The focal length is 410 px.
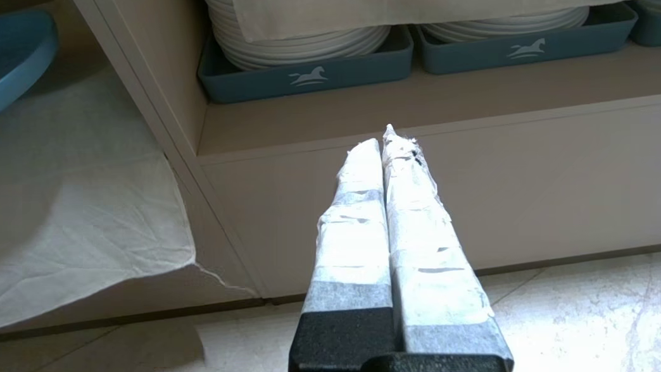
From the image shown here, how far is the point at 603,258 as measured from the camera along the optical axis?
0.641 meters

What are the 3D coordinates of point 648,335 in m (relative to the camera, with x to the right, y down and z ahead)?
(0.463, 0.218, 0.577)

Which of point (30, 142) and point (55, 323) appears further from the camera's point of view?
point (55, 323)

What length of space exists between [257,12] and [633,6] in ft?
1.339

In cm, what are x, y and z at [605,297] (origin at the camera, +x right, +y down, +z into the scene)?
(42.6, 17.2, 61.6)

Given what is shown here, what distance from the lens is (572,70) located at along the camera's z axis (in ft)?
1.402

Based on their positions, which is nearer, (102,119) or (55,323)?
(102,119)

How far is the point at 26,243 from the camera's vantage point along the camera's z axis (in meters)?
0.443

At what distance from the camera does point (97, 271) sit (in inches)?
18.06

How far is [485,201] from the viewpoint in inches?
19.55

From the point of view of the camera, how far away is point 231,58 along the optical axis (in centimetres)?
47.4

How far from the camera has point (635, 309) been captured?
1.969 ft

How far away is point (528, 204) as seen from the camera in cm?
50.5

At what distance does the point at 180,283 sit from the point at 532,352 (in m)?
0.530

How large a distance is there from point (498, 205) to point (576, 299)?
0.848 ft

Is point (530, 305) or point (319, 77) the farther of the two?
point (530, 305)

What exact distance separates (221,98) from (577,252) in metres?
0.551

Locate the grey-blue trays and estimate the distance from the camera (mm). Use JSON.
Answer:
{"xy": [306, 71], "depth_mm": 453}
